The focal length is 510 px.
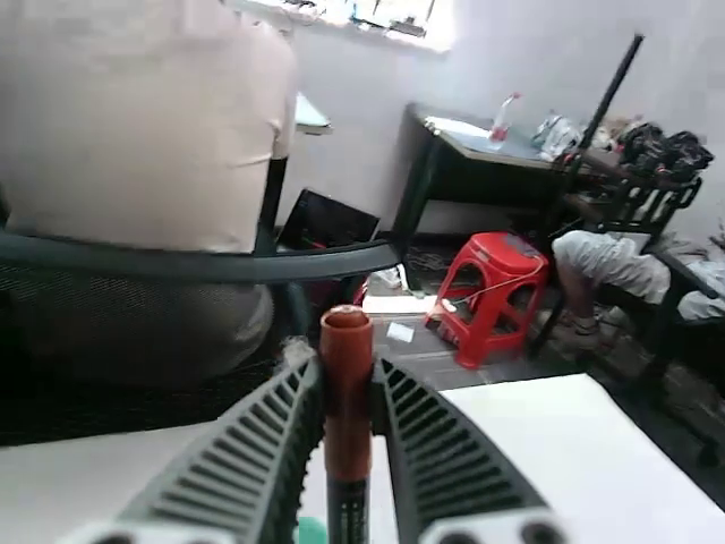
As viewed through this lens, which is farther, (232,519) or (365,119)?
(365,119)

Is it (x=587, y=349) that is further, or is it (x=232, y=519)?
(x=587, y=349)

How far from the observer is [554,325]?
2.157 meters

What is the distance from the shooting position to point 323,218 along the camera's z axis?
1699 mm

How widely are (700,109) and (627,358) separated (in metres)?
1.442

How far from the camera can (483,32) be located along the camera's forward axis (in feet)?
7.670

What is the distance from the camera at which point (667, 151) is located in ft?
6.172

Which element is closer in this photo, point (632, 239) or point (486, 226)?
point (632, 239)

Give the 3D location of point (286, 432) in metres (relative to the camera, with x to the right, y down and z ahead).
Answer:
(-0.015, 0.031, 0.099)

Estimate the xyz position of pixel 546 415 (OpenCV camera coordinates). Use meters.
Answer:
(0.243, 0.188, 0.682)

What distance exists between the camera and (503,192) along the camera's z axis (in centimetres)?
259.9

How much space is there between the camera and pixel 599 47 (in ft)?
8.446

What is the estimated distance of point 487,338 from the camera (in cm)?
205.0

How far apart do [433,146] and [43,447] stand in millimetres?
2111

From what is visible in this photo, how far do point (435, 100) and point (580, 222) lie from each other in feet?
2.879

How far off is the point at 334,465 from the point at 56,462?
0.439 metres

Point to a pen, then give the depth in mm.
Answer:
[346, 334], 130 mm

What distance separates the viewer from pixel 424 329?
221.3cm
